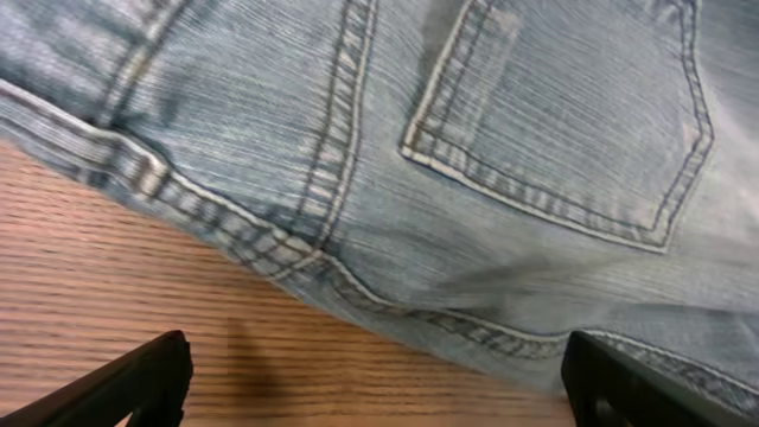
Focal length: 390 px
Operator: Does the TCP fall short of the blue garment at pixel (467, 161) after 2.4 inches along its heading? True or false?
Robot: True.
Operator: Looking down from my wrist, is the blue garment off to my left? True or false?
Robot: False.
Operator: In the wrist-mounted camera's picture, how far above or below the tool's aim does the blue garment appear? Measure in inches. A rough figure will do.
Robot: 1 inch up.
